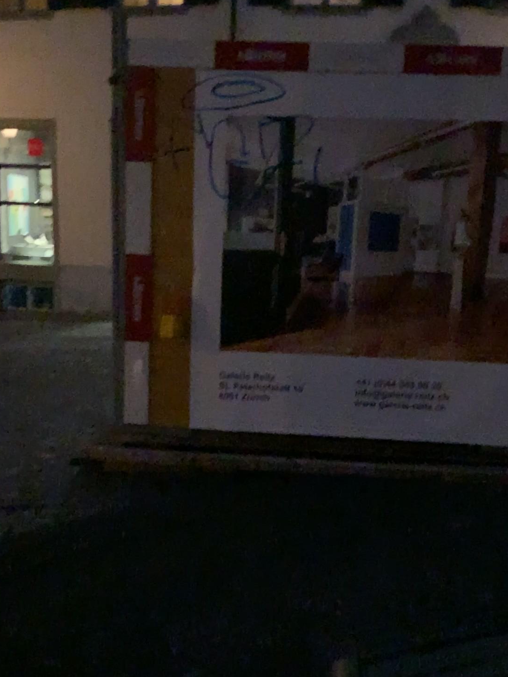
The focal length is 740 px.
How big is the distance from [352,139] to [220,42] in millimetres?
888

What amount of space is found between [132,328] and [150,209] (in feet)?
2.23

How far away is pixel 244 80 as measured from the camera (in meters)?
4.01

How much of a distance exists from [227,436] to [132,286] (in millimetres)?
1014

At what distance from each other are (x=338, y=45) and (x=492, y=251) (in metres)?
1.38

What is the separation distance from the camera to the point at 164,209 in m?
4.13

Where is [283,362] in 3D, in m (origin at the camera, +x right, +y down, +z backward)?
(0.16, 0.14, -4.18)

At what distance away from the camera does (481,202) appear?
13.1 ft

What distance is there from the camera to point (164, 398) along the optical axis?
4.26m

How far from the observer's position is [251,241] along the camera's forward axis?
4.11 metres

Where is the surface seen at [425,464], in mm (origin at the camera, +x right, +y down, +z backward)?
(976, 714, -4166)

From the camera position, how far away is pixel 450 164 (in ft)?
13.1

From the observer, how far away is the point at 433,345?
410 centimetres

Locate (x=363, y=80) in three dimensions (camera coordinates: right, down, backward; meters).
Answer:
(0.58, -1.37, -3.97)

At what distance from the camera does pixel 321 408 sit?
4.22 meters

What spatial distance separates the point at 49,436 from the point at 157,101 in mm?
2326

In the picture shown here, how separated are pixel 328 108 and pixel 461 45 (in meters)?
0.76

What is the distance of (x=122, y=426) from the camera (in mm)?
4340
